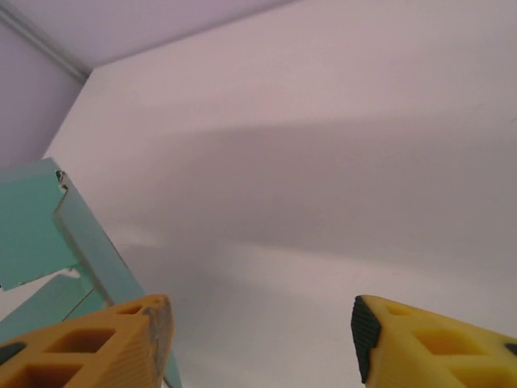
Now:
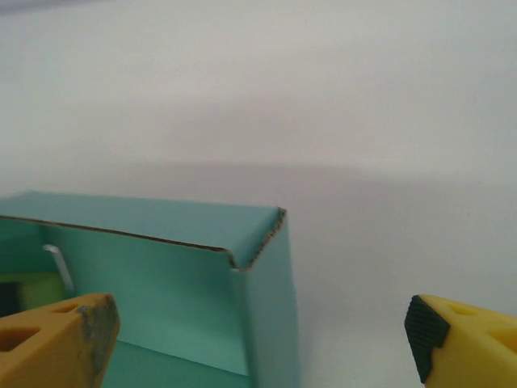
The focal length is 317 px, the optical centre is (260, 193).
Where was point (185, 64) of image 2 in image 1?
[219, 88]
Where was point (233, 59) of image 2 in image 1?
[249, 81]
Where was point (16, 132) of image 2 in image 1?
[119, 144]
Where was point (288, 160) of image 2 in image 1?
[275, 151]
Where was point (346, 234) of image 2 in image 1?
[302, 197]
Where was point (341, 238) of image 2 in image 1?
[299, 199]
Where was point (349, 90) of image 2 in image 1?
[320, 98]
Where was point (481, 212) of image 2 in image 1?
[387, 178]
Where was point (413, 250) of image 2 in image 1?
[340, 205]
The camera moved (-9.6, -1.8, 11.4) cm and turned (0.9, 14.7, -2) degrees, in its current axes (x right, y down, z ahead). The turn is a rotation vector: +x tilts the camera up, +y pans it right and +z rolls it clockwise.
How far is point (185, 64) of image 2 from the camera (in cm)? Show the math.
Same point in image 1: (219, 88)
Lens distortion: small
With the camera's turn undone = (219, 88) rotated by (-0.9, -14.7, 2) degrees = (136, 84)
Parallax in x = 136 - 185 = -49 px
Pixels from centre = 136 - 260 = -124 px
Depth = (focal length × move right - pixels from centre × move ahead) / parallax = (317 × (-9.6) - (-124) × 11.4) / (-49) = (-3043.2 - (-1413.6)) / (-49) = -1629.6 / (-49) = 33.3 cm
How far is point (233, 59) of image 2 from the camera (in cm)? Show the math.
Same point in image 1: (249, 81)
Lens distortion: small
With the camera's turn undone = (249, 81) rotated by (-0.9, -14.7, 2) degrees = (169, 80)
Parallax in x = 169 - 233 = -64 px
Pixels from centre = 169 - 260 = -91 px
Depth = (focal length × move right - pixels from centre × move ahead) / parallax = (317 × (-9.6) - (-91) × 11.4) / (-64) = (-3043.2 - (-1037.4)) / (-64) = -2005.8 / (-64) = 31.3 cm
